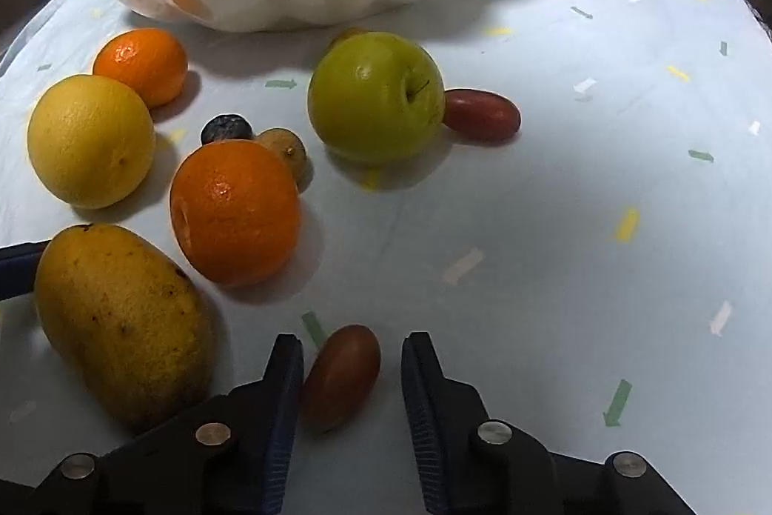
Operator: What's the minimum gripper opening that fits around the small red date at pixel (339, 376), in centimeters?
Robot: Approximately 1.8 centimeters
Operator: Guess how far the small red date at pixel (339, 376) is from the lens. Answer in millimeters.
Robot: Approximately 114 millimeters
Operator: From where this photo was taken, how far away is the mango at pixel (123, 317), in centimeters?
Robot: Approximately 11.2 centimeters
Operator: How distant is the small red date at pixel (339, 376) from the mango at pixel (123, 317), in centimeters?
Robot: Approximately 6.0 centimeters
